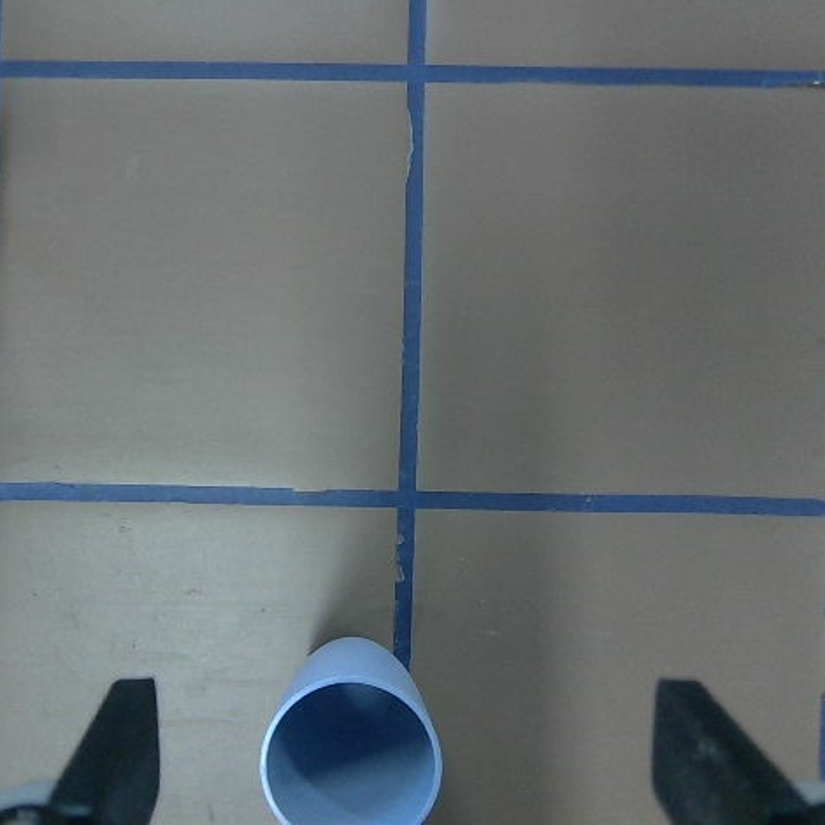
Q1. How far must the end effector travel sideways and vertically to aim directly at the cup at pixel column 350, row 746?
A1. It needs 0.7 centimeters to the left and 15.8 centimeters down.

Q2. Quick one: depth of the cup at pixel column 350, row 746?
A2. Maybe 44.2 centimeters.

